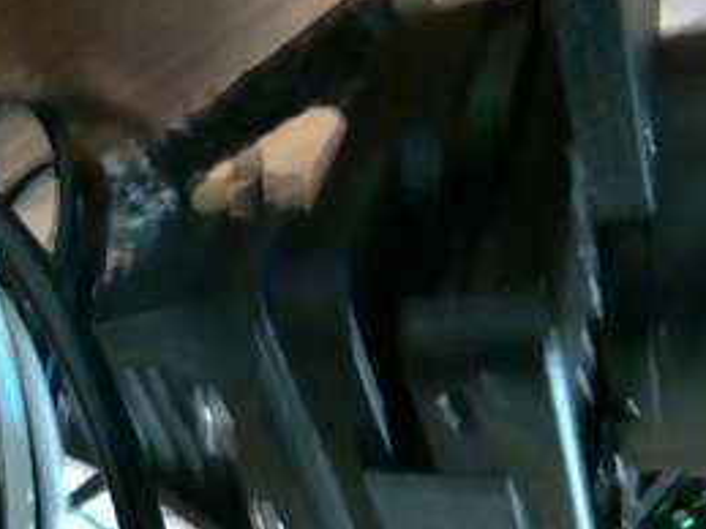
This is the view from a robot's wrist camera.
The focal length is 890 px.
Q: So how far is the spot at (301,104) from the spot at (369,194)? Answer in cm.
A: Somewhere around 5.8 centimeters.
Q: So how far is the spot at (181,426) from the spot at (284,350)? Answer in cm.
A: Somewhere around 3.0 centimeters.
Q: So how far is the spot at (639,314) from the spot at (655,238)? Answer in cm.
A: Somewhere around 0.8 centimeters.
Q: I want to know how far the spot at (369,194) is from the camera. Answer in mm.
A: The spot at (369,194) sits about 97 millimeters away.
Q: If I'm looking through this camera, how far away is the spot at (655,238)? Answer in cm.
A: Roughly 10.0 centimeters.
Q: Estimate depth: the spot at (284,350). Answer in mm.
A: That's 94 millimeters.
